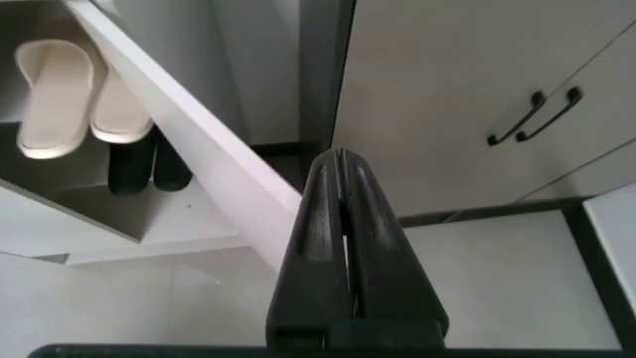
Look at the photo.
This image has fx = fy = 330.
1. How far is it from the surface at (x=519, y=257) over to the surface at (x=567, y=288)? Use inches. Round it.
Approximately 7 inches.
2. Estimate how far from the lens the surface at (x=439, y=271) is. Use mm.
Estimated at 1052 millimetres.
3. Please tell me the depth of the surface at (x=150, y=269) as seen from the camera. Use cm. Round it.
103 centimetres from the camera.
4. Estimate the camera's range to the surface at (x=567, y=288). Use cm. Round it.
Depth: 103 centimetres.
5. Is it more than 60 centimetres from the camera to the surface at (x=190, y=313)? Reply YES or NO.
YES
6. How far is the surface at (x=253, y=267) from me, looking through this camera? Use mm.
The camera is 1045 millimetres from the surface at (x=253, y=267).
